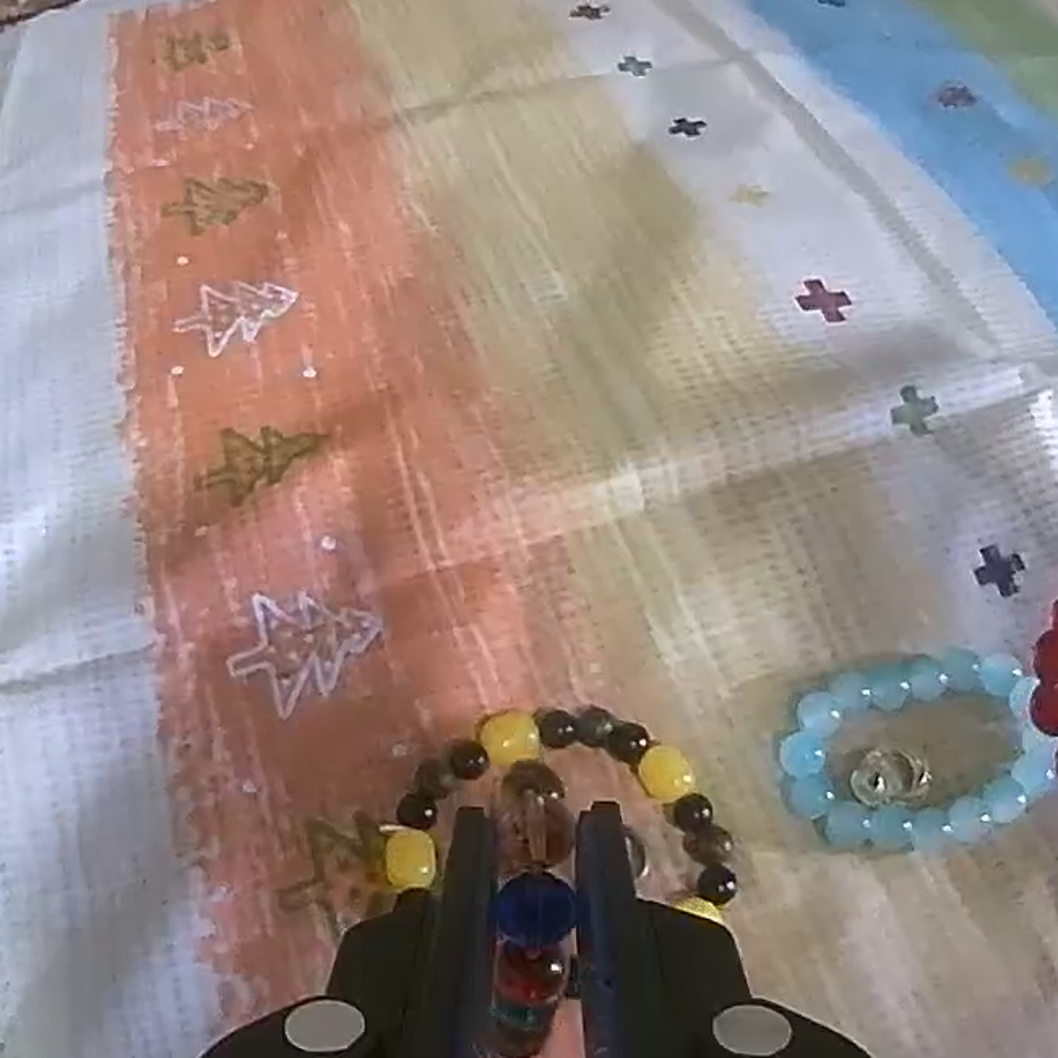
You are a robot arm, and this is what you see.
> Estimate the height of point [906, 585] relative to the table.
0.0 cm
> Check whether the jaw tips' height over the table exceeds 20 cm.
no
